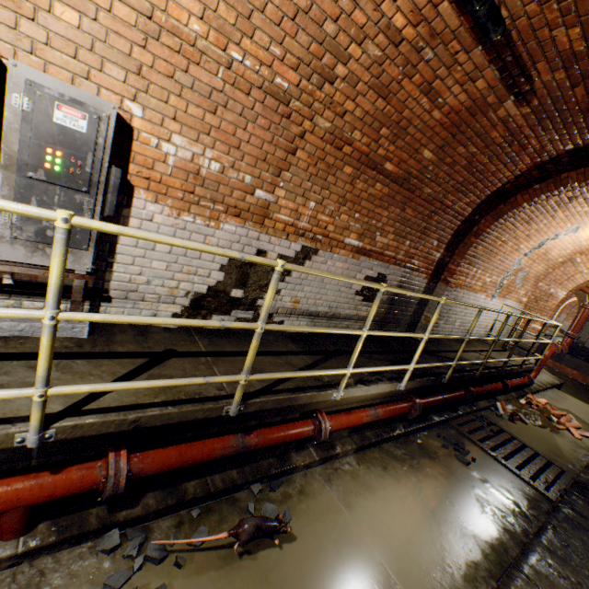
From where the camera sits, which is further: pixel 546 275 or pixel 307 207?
pixel 546 275

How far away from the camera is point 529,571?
2.83 meters

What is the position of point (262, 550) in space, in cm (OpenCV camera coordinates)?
(-26, 207, 238)

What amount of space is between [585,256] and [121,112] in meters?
11.8

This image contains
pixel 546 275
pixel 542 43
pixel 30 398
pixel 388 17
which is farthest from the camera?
pixel 546 275

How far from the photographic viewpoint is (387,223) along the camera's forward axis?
15.0ft

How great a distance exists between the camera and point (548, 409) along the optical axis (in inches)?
291

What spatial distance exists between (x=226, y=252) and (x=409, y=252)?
4179 millimetres

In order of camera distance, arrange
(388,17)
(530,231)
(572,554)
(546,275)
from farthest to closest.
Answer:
(546,275) > (530,231) > (572,554) > (388,17)

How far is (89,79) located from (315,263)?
115 inches

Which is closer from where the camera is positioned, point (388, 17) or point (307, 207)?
point (388, 17)

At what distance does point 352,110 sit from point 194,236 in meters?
2.16

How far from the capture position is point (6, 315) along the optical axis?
1.39 m

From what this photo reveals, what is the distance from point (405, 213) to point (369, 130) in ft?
5.43

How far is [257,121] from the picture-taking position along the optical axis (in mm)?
2893

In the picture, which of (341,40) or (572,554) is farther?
(572,554)

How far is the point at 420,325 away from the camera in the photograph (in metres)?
6.38

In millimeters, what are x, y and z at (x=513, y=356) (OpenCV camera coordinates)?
(6009, 1701, 8062)

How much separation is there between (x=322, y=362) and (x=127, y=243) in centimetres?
255

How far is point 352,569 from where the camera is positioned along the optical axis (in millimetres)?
2469

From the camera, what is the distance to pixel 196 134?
2.72 meters

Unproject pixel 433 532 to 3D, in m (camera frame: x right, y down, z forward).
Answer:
(1.44, 2.48, 3.07)

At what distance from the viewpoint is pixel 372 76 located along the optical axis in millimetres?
2924
